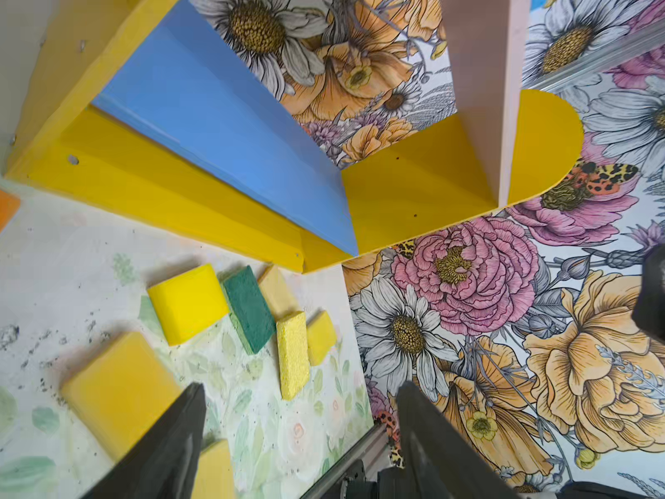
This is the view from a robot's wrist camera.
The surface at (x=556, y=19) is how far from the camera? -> 0.654 m.
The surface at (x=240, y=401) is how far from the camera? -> 0.391 m.
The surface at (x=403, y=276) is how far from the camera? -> 0.895 m.
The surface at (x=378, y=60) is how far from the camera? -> 0.634 m.
